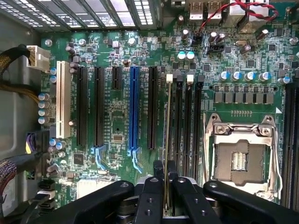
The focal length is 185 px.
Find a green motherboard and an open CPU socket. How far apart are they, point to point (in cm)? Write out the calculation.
Green motherboard: pixel (117, 126), depth ~ 21.2 cm
Open CPU socket: pixel (241, 156), depth ~ 19.6 cm
Gap across the image ~ 14.0 cm
Depth gap = 21.2 - 19.6 = 1.6 cm
Straight-line distance = sqrt(gap across the image**2 + depth gap**2) = sqrt(14.0**2 + 1.6**2) = 14.1 cm
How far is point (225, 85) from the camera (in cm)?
19.7
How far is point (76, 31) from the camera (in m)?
0.213
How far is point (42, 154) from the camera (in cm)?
20.6
